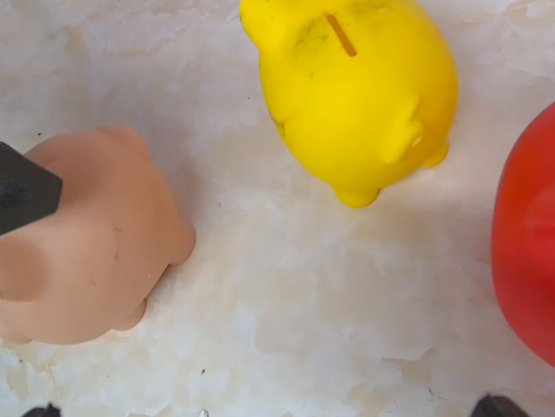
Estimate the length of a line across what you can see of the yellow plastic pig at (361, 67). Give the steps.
Real span ≈ 9.1 cm
Edge pixels: (273, 119), (435, 24)
Span in the image = √((435 − 273)² + (119 − 24)²) = 188 px
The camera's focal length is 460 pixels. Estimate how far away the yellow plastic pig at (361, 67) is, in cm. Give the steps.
Distance = focal length × real span / span in the image = 460 × 9.1 / 188 = 22.3 cm
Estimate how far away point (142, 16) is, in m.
0.464
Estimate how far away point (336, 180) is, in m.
0.245
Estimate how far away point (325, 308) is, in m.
0.263
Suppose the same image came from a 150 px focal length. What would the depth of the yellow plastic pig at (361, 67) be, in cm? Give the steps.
Distance = focal length × real span / span in the image = 150 × 9.1 / 188 = 7.3 cm
